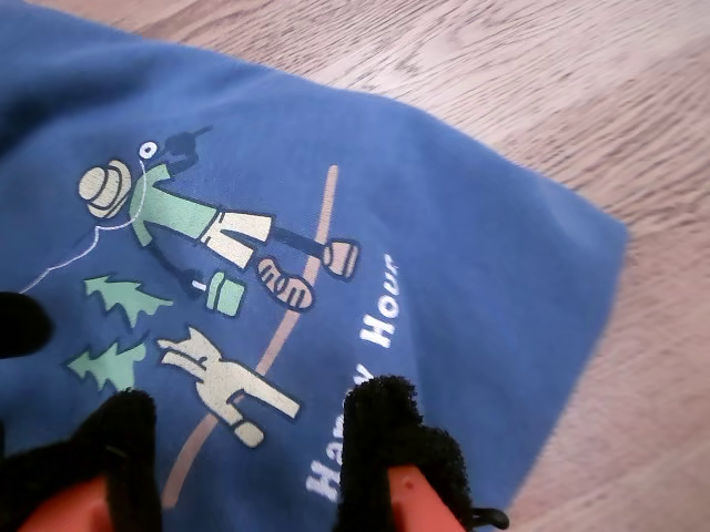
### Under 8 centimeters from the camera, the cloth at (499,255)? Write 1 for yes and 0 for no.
0

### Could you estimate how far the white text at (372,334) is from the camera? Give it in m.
0.17 meters

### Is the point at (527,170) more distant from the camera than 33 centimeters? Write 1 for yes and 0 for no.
0

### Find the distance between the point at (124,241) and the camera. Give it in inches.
7 inches

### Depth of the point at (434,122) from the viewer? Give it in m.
0.18 meters

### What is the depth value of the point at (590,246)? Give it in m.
0.17 meters

